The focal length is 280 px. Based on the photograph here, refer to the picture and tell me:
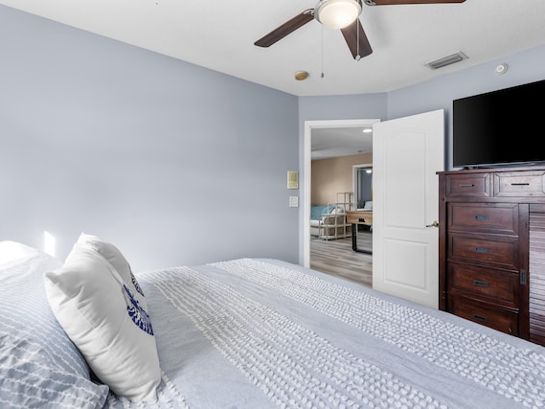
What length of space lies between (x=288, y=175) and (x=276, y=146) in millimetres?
374

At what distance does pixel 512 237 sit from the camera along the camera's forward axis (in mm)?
1905

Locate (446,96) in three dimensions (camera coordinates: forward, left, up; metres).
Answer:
(2.81, -1.80, 1.12)

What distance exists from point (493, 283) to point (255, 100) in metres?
2.71

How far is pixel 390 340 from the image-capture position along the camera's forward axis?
0.94 m

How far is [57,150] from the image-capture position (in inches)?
80.7

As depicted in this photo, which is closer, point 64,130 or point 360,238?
point 64,130

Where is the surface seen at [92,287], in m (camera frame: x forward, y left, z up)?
(0.73, 0.45, -0.21)

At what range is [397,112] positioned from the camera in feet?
10.6

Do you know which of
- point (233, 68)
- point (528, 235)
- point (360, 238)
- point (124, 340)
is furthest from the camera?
point (360, 238)

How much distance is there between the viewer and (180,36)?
218 cm

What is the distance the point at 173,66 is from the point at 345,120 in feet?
6.41

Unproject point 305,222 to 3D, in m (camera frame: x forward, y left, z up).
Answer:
(3.41, -0.40, -0.22)

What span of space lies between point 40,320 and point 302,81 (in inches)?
115

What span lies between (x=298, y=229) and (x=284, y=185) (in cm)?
58

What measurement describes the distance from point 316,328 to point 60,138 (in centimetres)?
216

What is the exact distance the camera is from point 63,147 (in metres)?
2.07

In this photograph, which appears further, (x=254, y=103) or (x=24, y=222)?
(x=254, y=103)

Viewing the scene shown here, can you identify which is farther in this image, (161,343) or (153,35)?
(153,35)

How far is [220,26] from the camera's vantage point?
2024mm

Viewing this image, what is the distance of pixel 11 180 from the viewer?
1910 millimetres

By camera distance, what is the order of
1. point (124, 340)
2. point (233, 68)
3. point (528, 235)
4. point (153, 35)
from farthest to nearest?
point (233, 68)
point (153, 35)
point (528, 235)
point (124, 340)

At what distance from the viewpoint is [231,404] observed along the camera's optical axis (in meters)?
0.68
